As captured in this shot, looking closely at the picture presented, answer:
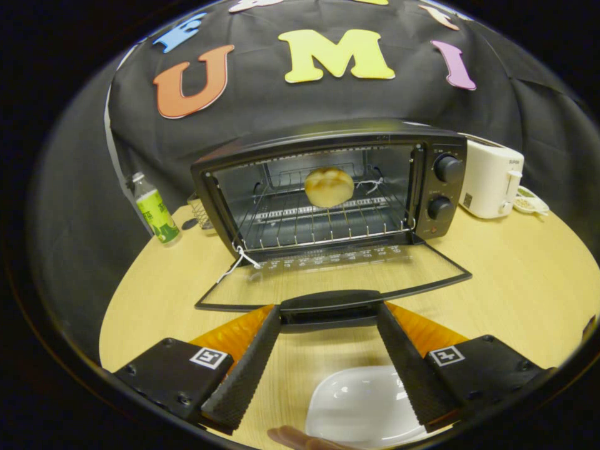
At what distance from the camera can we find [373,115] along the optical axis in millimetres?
488

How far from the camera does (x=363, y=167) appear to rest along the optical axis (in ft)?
1.33

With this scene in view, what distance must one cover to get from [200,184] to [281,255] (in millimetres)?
156

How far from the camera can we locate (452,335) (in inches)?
2.82

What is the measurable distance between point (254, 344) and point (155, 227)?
434mm

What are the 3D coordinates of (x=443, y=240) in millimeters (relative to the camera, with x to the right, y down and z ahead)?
(236, 27, 279)

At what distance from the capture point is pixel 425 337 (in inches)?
3.03

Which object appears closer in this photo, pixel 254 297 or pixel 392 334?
pixel 392 334

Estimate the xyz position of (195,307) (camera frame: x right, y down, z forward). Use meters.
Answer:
(-0.159, 0.134, 0.251)

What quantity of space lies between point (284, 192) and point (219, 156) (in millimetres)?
241

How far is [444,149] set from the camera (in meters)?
0.17

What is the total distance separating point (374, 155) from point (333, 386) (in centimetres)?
41.1

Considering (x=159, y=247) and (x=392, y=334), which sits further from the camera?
(x=159, y=247)

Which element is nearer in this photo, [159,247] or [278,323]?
[278,323]

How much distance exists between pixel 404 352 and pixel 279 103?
25.22 inches

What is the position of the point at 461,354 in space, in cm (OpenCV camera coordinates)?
(6.6, 6.3, 4.8)

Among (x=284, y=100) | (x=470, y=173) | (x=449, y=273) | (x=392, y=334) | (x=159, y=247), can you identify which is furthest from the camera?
(x=284, y=100)

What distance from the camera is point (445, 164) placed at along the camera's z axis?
17.5 centimetres

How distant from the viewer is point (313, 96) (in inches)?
18.73

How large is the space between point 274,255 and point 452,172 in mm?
263

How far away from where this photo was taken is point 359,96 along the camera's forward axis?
465 millimetres

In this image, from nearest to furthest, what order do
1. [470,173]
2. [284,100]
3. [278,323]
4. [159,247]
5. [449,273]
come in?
[278,323] < [449,273] < [470,173] < [159,247] < [284,100]

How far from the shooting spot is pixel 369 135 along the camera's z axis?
0.18m
